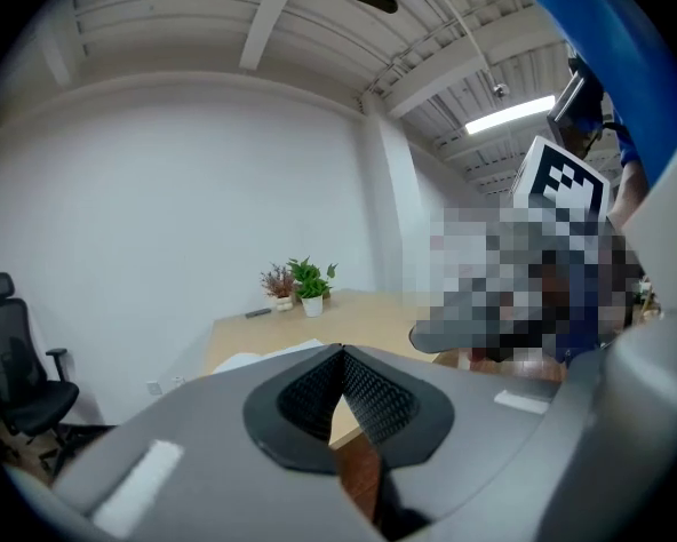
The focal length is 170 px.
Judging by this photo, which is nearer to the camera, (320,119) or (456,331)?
(456,331)

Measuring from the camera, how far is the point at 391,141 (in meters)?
1.591

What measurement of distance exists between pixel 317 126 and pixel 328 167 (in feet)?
1.544

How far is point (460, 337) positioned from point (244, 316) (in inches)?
43.43

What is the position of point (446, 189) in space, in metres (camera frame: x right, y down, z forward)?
(2.200, -1.646, 2.936)

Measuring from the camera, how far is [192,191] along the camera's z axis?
838 millimetres

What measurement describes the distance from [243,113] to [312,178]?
81.4 centimetres

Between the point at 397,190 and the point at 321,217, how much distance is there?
0.837 metres

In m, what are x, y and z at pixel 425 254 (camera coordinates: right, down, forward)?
(0.973, -0.179, 1.785)

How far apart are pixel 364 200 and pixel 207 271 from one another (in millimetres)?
1479

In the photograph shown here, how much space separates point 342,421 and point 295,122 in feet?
6.239

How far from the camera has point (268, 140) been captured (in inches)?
43.28

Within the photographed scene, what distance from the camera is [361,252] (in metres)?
1.601

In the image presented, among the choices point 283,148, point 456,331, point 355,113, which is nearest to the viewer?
point 456,331

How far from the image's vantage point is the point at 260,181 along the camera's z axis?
3.573 ft

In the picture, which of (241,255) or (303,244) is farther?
(303,244)

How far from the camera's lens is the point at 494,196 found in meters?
4.043

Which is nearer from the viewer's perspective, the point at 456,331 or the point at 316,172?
the point at 456,331

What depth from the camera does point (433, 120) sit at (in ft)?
6.734

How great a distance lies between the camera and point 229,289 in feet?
3.222

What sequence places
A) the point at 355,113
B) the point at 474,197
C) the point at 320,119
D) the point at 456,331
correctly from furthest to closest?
the point at 474,197
the point at 355,113
the point at 320,119
the point at 456,331

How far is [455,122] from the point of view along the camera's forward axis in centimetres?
202.7

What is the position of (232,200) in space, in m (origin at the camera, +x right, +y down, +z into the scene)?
(-0.706, -0.462, 0.990)
